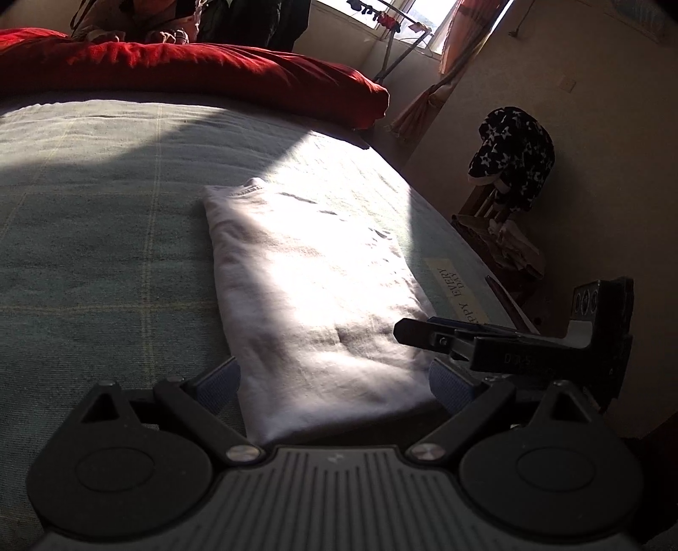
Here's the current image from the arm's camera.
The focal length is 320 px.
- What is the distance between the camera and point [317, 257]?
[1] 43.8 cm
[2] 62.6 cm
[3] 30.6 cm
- 3
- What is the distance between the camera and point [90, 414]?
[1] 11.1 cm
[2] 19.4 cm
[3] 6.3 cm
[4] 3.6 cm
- 3
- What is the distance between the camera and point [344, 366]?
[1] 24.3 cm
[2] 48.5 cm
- 1
